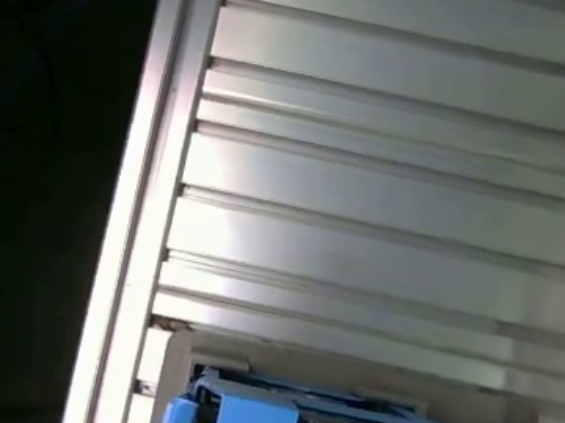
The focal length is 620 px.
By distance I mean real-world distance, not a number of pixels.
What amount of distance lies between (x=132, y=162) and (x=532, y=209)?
0.784 feet

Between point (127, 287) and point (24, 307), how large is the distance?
88.4 centimetres

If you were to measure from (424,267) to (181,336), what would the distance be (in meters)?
0.148

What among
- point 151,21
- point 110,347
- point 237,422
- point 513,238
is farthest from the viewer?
point 151,21

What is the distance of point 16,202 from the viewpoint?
3.820 feet

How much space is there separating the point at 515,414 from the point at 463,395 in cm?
3.2

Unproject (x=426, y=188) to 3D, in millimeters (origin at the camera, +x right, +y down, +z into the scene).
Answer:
(84, -12, 383)

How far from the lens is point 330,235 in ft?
1.225

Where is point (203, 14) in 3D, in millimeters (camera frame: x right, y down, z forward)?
(-49, -118, 387)

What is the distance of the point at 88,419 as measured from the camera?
343 millimetres

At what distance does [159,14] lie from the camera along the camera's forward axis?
0.384 meters

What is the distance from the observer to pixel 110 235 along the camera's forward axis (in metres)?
0.361

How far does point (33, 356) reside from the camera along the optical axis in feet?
3.678

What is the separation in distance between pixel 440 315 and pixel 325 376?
7.7 centimetres

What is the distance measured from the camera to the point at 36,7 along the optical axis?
1.232 m

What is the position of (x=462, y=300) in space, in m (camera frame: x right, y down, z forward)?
(0.105, 0.053, 0.374)

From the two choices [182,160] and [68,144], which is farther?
[68,144]

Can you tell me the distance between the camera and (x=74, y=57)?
1225 mm

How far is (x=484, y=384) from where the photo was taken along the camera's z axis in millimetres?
367

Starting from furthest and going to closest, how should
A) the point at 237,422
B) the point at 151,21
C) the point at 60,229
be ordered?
the point at 151,21 → the point at 60,229 → the point at 237,422

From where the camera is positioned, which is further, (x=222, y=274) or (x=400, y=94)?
(x=400, y=94)

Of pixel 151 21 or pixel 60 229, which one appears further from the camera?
pixel 151 21

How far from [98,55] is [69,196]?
0.939ft
